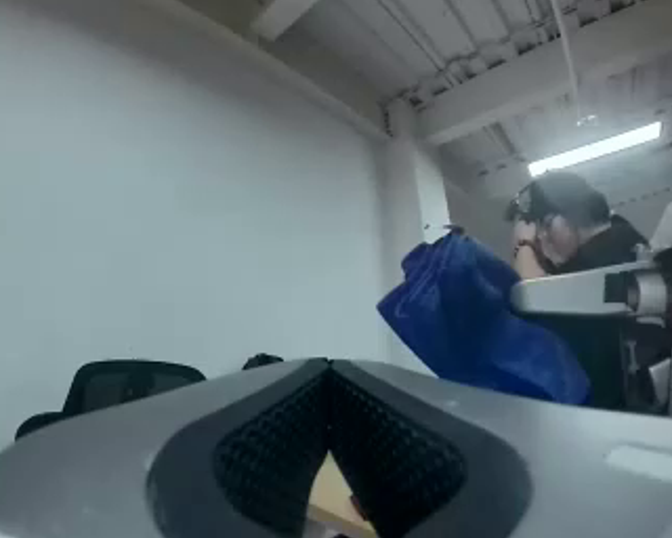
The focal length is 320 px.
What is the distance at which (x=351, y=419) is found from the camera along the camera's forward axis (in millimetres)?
96

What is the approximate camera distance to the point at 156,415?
0.070 meters

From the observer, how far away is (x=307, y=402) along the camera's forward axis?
9.3 cm

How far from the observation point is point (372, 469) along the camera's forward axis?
0.090 meters

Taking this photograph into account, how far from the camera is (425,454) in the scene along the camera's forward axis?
0.072 metres

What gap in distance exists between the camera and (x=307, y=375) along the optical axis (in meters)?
0.096

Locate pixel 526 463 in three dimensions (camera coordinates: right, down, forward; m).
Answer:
(0.039, 0.041, 0.057)

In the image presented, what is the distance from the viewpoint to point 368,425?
0.294ft

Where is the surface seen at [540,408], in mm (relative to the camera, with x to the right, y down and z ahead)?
(51, 36, 72)

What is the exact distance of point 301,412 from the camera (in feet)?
0.297

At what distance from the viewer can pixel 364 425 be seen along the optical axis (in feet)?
0.299
